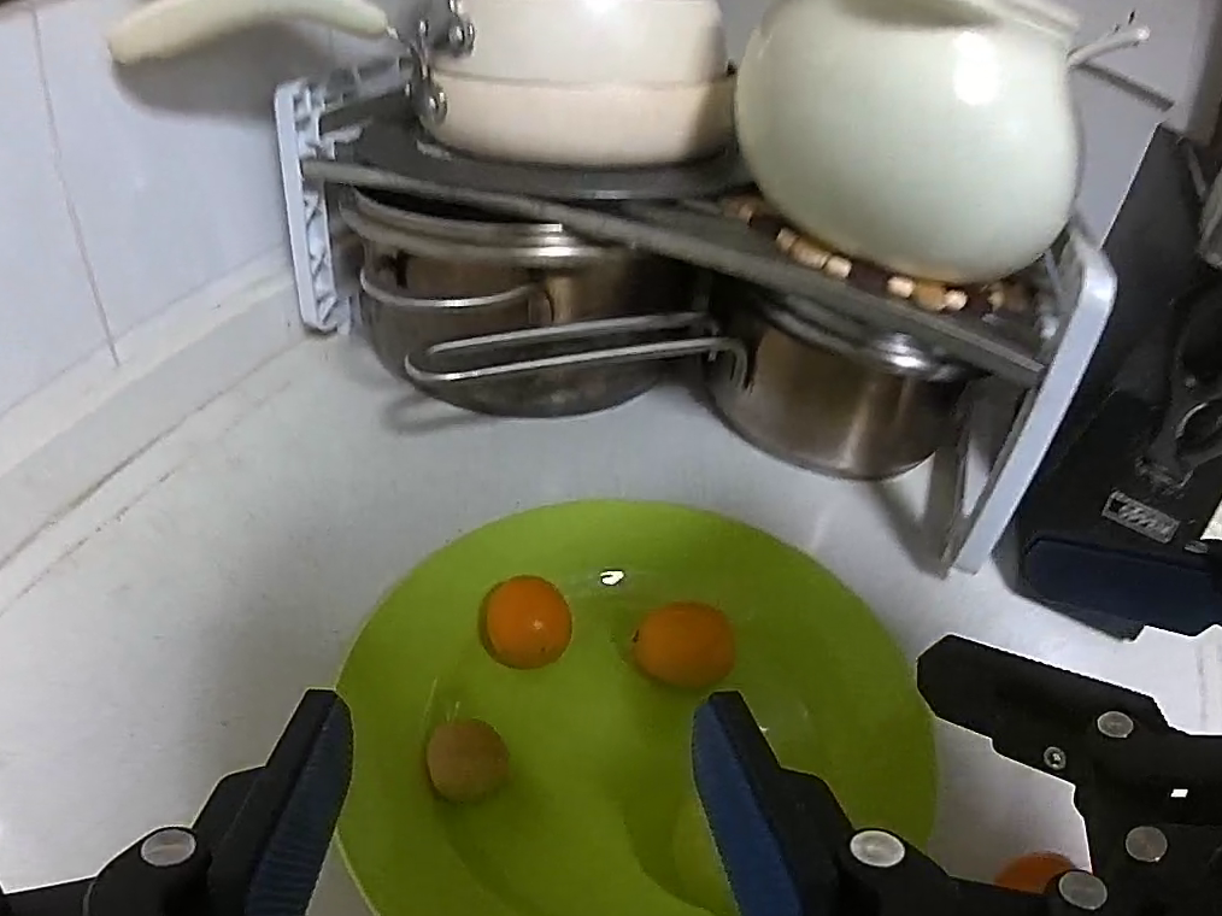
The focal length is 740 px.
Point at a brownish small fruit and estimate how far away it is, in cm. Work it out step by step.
Location: (464, 761)
Endpoints: (462, 718), (472, 805)
Size in pixels = sqrt((472 - 462)**2 + (805 - 718)**2) = 88 px
Actual size ~ 2.9 cm
Distance = focal length * actual size / size in pixels = 740 * 2.9 / 88 = 24.4 cm
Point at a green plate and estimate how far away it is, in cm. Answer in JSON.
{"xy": [842, 663], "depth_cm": 27.3}
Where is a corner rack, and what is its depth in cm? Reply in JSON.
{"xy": [651, 216], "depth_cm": 30.1}
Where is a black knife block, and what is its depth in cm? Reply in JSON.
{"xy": [1126, 452], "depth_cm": 25.1}
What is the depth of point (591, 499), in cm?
32.6
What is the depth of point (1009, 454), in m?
0.257
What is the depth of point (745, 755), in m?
0.098
